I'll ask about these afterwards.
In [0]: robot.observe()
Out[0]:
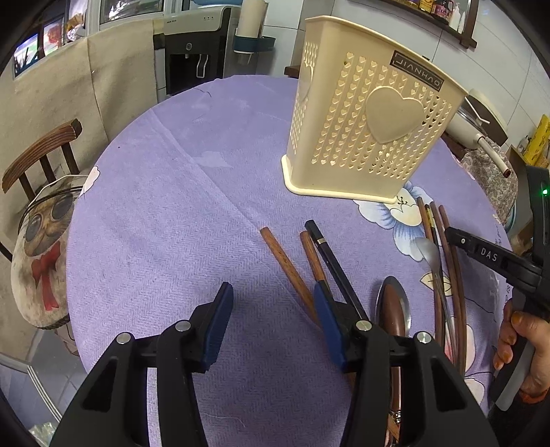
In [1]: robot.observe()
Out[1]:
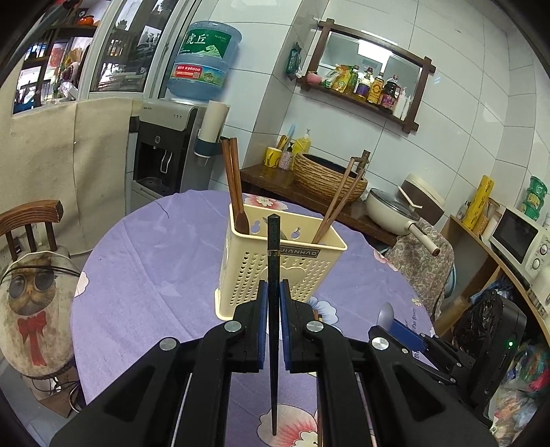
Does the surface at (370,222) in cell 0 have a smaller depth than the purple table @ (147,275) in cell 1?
yep
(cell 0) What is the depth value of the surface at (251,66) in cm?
68.6
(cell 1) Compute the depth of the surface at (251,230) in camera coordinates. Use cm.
28.3
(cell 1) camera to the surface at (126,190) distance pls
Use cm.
88.2
